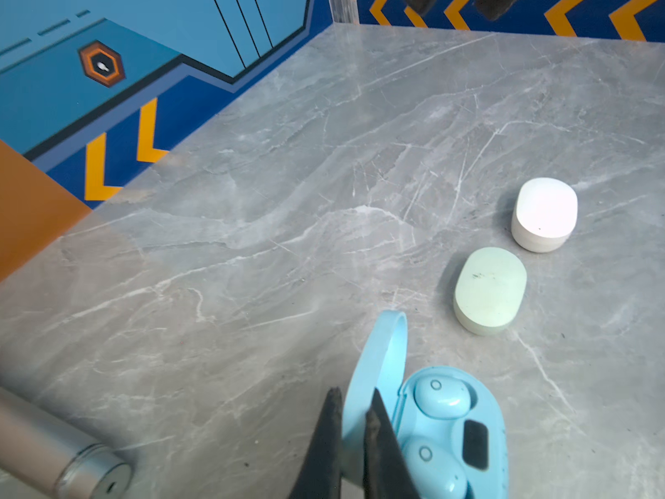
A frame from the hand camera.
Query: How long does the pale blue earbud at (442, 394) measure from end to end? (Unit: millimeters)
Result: Around 22mm, longest side.
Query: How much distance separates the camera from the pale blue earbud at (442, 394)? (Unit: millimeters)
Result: The pale blue earbud at (442, 394) sits about 109mm away.
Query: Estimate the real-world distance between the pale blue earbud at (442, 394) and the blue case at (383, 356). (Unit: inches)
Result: approx 1.3in
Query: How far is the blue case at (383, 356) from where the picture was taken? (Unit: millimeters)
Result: Maybe 98mm.
